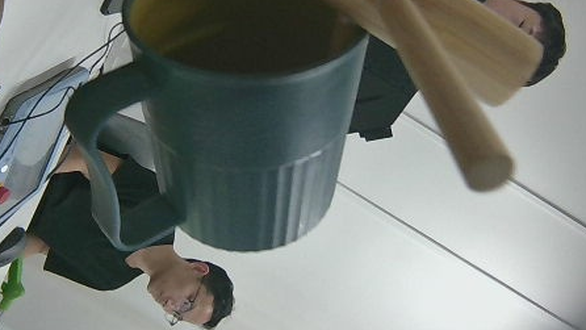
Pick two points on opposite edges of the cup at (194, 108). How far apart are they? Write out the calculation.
Physical size ≈ 8.0 cm
Edges: (119, 68), (334, 183)
Size in pixels = sqrt((334 - 119)^2 + (183 - 68)^2) = 244 px
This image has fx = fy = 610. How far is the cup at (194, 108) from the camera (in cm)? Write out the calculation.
Depth = focal length * physical size / size in pixels = 610 * 8.0 / 244 = 20.0 cm
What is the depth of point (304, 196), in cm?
20.0
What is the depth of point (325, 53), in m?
0.207
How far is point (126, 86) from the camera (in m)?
0.175
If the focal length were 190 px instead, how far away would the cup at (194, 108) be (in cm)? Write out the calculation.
Depth = focal length * physical size / size in pixels = 190 * 8.0 / 244 = 6.2 cm
